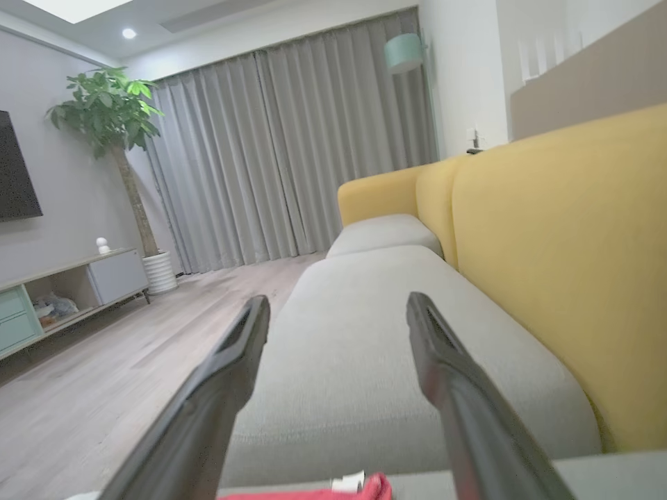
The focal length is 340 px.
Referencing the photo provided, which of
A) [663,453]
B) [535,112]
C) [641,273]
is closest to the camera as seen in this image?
[663,453]

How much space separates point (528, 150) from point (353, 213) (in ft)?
6.766

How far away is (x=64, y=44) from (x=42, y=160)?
3.645 ft

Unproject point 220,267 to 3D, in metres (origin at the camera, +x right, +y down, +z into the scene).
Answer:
(-1.277, 0.203, 3.861)

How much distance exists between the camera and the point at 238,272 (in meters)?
3.465

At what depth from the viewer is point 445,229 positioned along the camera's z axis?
1.560m

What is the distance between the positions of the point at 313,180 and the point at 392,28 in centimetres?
154.3

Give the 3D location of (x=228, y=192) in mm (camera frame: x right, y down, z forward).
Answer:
(-1124, -615, 3707)

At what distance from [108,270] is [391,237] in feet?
6.850

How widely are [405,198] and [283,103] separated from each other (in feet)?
5.576

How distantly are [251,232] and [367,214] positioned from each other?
5.043 ft

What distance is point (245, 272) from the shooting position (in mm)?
3391

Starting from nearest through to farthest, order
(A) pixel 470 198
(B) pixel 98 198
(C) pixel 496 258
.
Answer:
(C) pixel 496 258 → (A) pixel 470 198 → (B) pixel 98 198

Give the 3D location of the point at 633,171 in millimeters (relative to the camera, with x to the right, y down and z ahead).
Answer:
(345, -90, 391)

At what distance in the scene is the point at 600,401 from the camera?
44.9cm

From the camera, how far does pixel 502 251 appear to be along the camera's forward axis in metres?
0.831

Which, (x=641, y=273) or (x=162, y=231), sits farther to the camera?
(x=162, y=231)

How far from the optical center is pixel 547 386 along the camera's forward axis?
0.457 metres

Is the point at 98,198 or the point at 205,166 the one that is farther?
the point at 205,166

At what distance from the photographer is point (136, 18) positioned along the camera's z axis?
2963mm

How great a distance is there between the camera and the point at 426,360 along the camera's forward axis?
0.272 feet

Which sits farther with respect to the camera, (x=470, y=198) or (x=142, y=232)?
(x=142, y=232)

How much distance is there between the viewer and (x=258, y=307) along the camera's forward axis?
104mm
